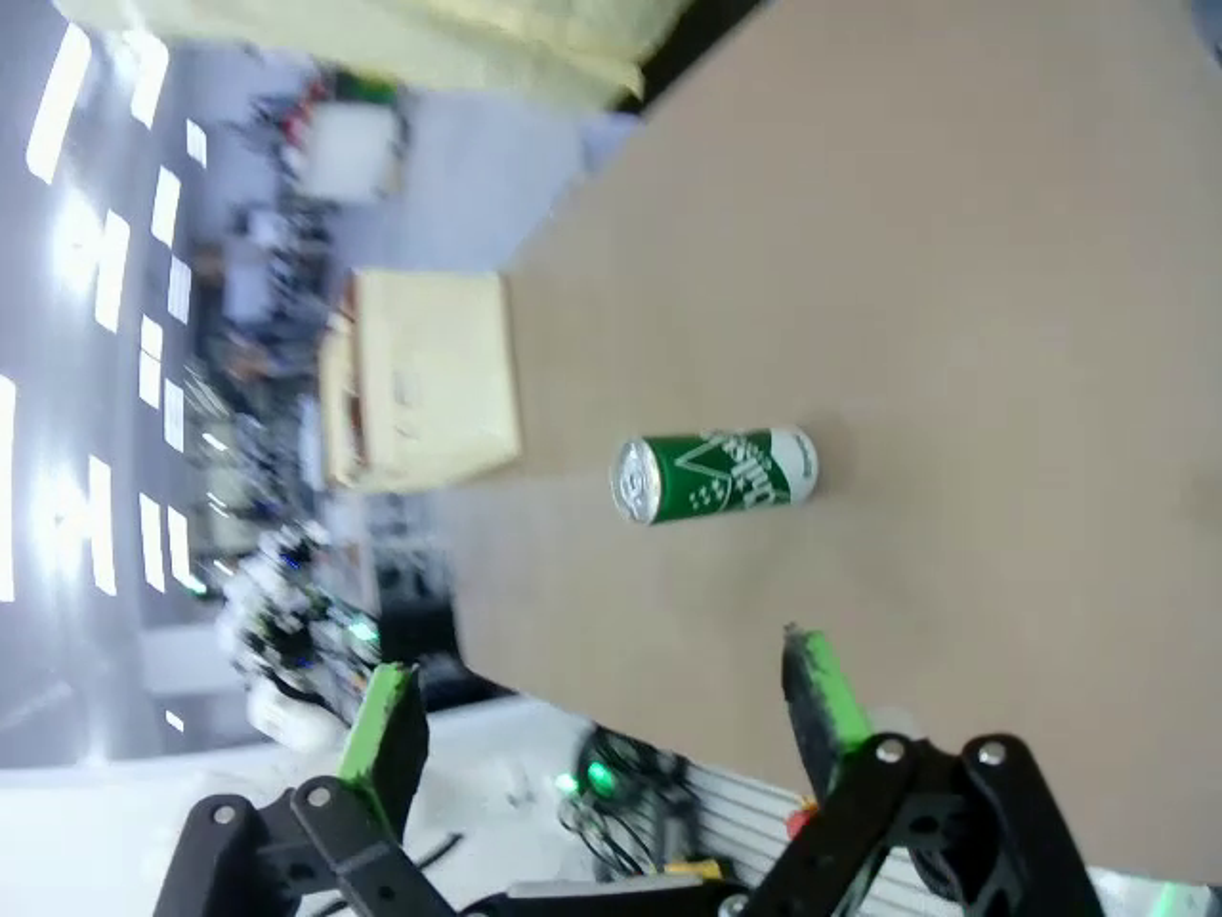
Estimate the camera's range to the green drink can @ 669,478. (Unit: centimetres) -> Roughly 38.0 centimetres.
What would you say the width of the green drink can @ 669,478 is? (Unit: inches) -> Roughly 1.9 inches.
